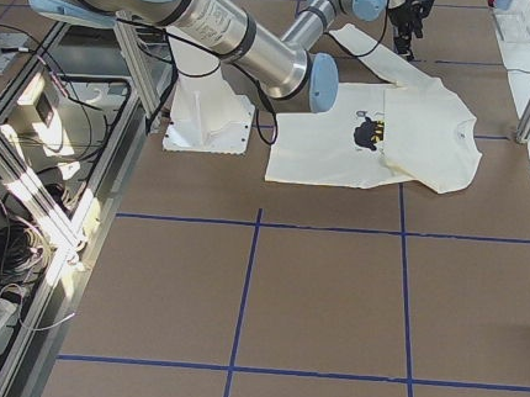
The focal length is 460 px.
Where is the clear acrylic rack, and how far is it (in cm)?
(513, 10), 193.9 cm
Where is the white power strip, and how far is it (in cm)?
(3, 310), 184.0 cm
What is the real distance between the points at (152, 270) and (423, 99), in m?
1.042
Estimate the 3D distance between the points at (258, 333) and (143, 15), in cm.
69.7
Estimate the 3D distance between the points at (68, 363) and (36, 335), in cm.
104.7
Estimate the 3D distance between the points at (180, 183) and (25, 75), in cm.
88.5
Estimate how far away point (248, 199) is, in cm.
130.7
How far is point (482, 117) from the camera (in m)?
1.512
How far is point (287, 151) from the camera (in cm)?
140.4
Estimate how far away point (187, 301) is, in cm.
111.7
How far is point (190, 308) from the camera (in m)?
1.108
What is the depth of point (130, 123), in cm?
257.3
